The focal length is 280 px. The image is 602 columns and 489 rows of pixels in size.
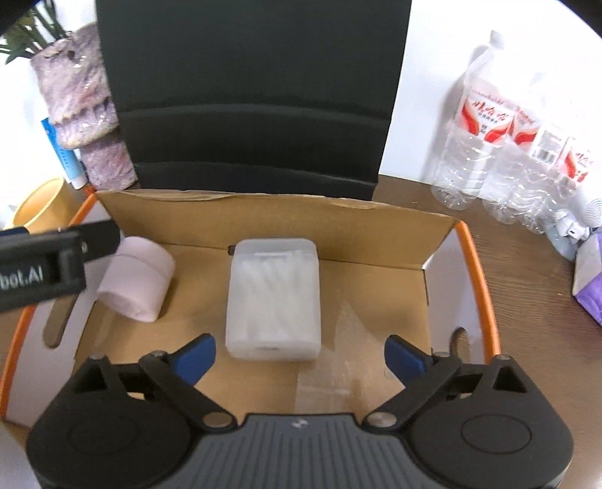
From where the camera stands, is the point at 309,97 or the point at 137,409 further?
the point at 309,97

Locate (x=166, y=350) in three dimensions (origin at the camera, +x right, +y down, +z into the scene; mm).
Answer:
(-108, 63, 201)

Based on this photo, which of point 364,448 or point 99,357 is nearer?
point 364,448

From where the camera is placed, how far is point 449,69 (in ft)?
0.69

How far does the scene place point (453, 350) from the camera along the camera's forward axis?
0.566 ft

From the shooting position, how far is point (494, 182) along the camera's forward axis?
0.922 feet

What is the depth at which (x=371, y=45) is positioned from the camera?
0.423 ft

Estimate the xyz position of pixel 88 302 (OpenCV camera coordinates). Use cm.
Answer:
(-20.2, 2.9, 21.0)

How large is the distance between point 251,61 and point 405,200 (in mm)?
233

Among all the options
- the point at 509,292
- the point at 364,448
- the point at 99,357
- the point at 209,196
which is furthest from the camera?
the point at 509,292

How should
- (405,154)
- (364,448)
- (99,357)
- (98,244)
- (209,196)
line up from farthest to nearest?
(405,154) > (209,196) > (98,244) > (99,357) > (364,448)

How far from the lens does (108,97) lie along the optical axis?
21.4cm

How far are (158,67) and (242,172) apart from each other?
12.6 cm

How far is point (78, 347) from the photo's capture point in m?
0.19

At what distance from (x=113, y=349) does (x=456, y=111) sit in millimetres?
403

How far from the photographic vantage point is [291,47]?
0.14 metres

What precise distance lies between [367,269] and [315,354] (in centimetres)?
9.8

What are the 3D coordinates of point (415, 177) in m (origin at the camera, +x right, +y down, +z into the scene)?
(0.156, -0.128, 0.344)

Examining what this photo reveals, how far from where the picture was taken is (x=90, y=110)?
207mm

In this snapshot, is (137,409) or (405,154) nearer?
(137,409)

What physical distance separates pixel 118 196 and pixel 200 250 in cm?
9.6

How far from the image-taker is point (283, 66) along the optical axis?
0.15 m

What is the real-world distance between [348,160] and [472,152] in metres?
0.15
